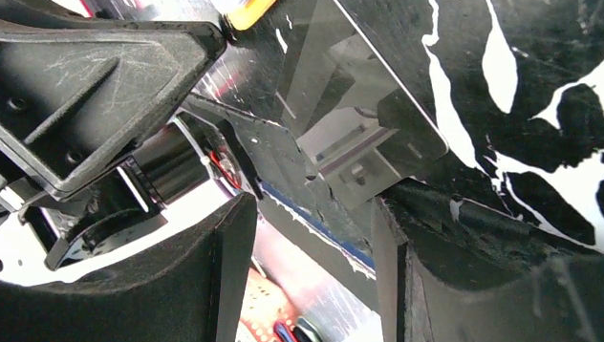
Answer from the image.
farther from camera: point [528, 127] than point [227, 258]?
no
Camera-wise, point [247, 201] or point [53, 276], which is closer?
point [247, 201]
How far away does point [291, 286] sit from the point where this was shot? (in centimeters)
54.9 cm
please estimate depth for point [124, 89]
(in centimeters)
17.0 cm
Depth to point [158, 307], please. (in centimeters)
6.7 cm
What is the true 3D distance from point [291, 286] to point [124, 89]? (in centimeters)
42.4 cm
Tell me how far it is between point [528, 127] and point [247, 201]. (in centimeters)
9.1 cm
